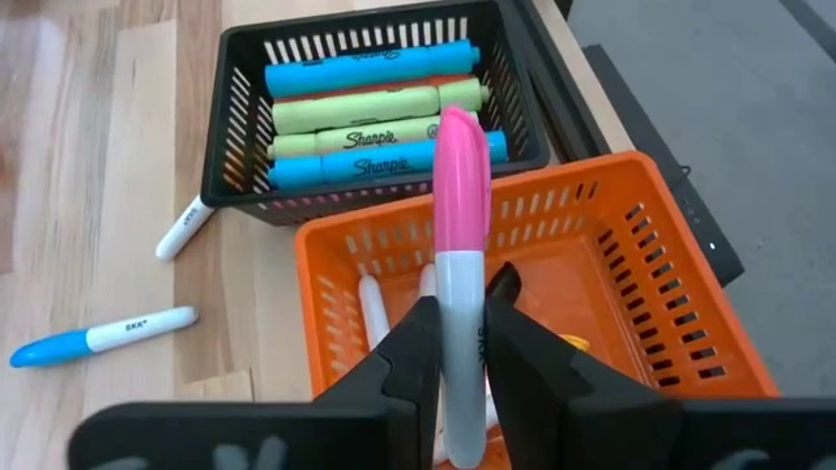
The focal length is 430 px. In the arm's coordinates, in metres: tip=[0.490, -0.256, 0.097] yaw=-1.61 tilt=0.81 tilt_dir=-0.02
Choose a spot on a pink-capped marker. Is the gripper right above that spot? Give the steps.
Pink-capped marker: pixel (460, 248)
Spot straight below the gripper: (460, 308)
Error right in the picture ≈ -0.001 m
Error up in the picture ≈ 0.010 m
Picture right, in the arm's axes = (cos(yaw), sin(yaw)) = (cos(-1.61), sin(-1.61)) = (-0.039, -0.999)
Picture up, in the arm's axes = (-sin(yaw), cos(yaw)) = (0.999, -0.039)
Move = error right * picture right + error up * picture up = -0.001 * (-0.039, -0.999) + 0.010 * (0.999, -0.039) = (0.010, 0.001) m
New position = tip + move = (0.490, -0.256) + (0.010, 0.001) = (0.500, -0.255) m
Length of the move = sqrt(0.010^2 + 0.001^2) = 0.010 m
Lined up (within 0.02 m)? 0.010 < 0.02, so yes
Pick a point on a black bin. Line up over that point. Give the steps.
Black bin: pixel (248, 97)
Spot straight below the gripper: (460, 308)
Error right in the picture ≈ -0.107 m
Error up in the picture ≈ 0.139 m
Picture right, in the arm's axes = (cos(yaw), sin(yaw)) = (cos(-1.61), sin(-1.61)) = (-0.039, -0.999)
Picture up, in the arm's axes = (-sin(yaw), cos(yaw)) = (0.999, -0.039)
Move = error right * picture right + error up * picture up = -0.107 * (-0.039, -0.999) + 0.139 * (0.999, -0.039) = (0.143, 0.101) m
New position = tip + move = (0.490, -0.256) + (0.143, 0.101) = (0.633, -0.155) m
Length of the move = sqrt(0.143^2 + 0.101^2) = 0.175 m
Lined up to begin with (within 0.02 m)? 0.175 >= 0.02, so no
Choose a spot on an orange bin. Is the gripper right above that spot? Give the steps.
Orange bin: pixel (653, 282)
Spot straight below the gripper: (460, 308)
Error right in the picture ≈ 0.090 m
Error up in the picture ≈ 0.032 m
Picture right, in the arm's axes = (cos(yaw), sin(yaw)) = (cos(-1.61), sin(-1.61)) = (-0.039, -0.999)
Picture up, in the arm's axes = (-sin(yaw), cos(yaw)) = (0.999, -0.039)
Move = error right * picture right + error up * picture up = 0.090 * (-0.039, -0.999) + 0.032 * (0.999, -0.039) = (0.028, -0.091) m
New position = tip + move = (0.490, -0.256) + (0.028, -0.091) = (0.518, -0.347) m
Length of the move = sqrt(0.028^2 + (-0.091)^2) = 0.095 m
Lined up (within 0.02 m)? 0.095 >= 0.02, so no
